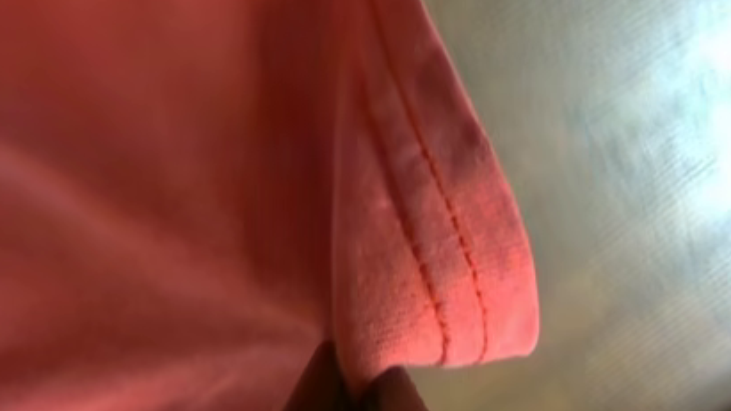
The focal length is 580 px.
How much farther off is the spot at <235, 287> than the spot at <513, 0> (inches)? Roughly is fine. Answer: 1 inch
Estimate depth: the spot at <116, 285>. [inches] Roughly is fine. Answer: 8 inches
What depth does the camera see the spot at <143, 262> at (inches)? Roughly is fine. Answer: 8 inches
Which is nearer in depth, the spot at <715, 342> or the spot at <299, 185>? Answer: The spot at <299, 185>
